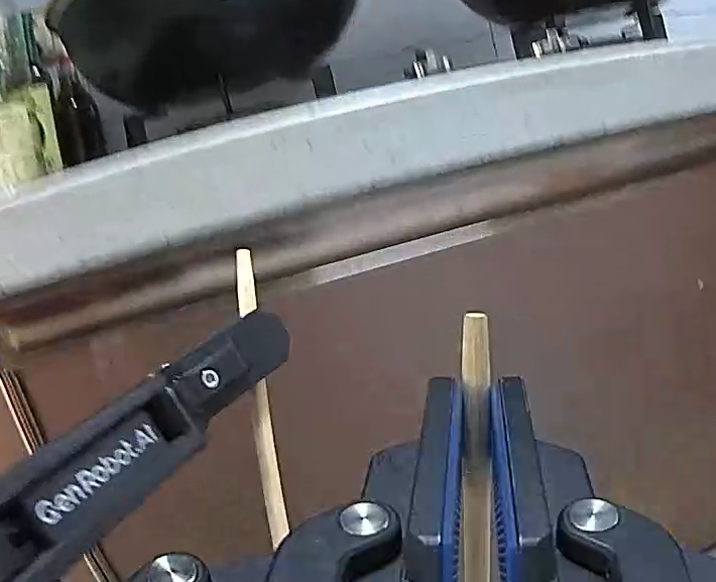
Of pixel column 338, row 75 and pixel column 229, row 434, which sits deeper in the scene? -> pixel column 338, row 75
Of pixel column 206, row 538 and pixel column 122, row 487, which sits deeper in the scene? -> pixel column 206, row 538
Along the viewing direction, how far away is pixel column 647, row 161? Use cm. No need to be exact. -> 33
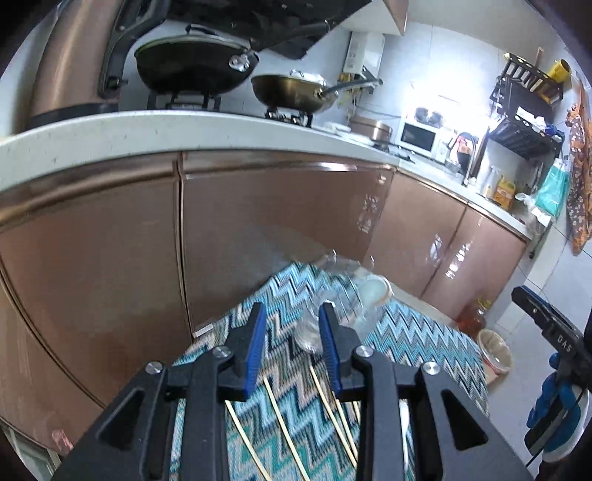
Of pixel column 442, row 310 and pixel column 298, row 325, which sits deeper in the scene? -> pixel column 442, row 310
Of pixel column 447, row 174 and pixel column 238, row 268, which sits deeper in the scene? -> pixel column 447, row 174
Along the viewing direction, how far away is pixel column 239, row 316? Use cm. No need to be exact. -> 41
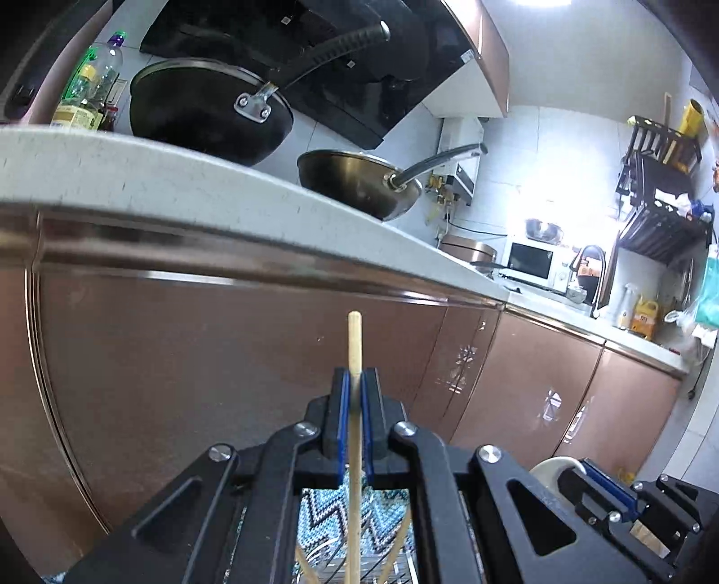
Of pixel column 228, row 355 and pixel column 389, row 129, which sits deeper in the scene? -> pixel column 389, row 129
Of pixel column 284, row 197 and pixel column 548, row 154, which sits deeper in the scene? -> pixel column 548, row 154
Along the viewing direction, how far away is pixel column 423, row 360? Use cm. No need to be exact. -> 50
